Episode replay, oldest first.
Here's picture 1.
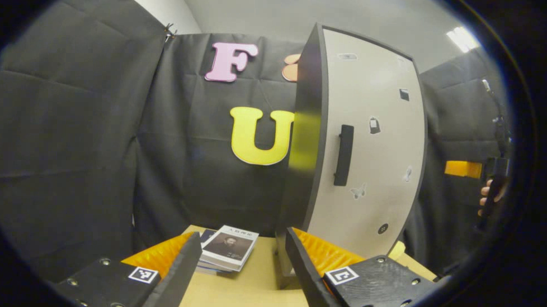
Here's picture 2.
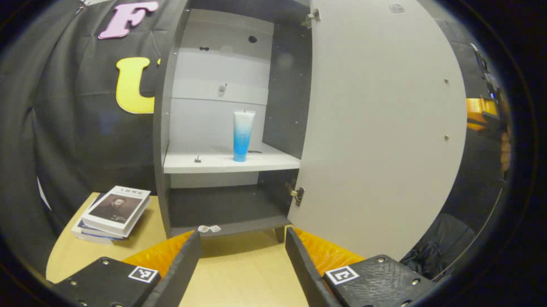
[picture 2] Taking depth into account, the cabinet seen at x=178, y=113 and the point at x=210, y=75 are 19.4 centimeters apart.
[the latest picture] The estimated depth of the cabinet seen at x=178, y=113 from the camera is 53.1 centimeters.
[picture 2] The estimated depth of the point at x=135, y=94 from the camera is 55.5 centimeters.
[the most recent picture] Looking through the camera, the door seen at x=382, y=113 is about 26.8 centimeters away.
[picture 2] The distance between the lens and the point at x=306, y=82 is 47.4 centimeters.
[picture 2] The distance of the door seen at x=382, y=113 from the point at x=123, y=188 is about 84.7 centimeters.
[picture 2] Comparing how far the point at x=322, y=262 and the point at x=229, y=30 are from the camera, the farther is the point at x=229, y=30.
